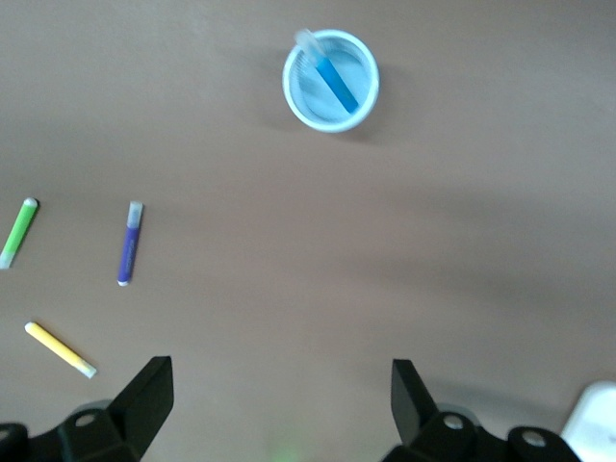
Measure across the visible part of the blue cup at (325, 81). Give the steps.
Physical size ≈ 9.3 cm
Edge pixels: (283, 81), (378, 81)
Size in pixels = 378 - 283 = 95 px
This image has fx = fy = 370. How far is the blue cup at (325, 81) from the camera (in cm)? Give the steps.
Distance = focal length * physical size / size in pixels = 370 * 9.3 / 95 = 36.2 cm
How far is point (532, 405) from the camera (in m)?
0.57
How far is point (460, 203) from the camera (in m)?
0.48
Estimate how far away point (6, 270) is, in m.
0.58
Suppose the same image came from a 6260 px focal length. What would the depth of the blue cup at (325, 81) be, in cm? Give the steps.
Distance = focal length * physical size / size in pixels = 6260 * 9.3 / 95 = 612.8 cm
